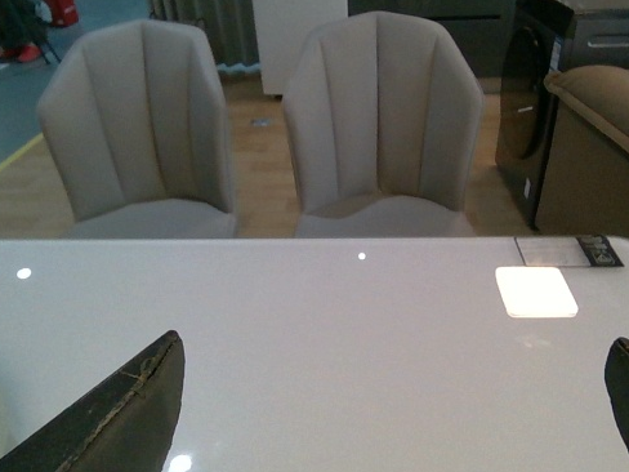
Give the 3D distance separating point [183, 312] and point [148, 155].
About 0.870 m.
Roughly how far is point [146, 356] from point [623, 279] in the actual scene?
About 0.724 m.
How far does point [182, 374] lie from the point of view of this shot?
About 0.103 m.
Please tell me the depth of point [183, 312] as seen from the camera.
About 0.663 m.
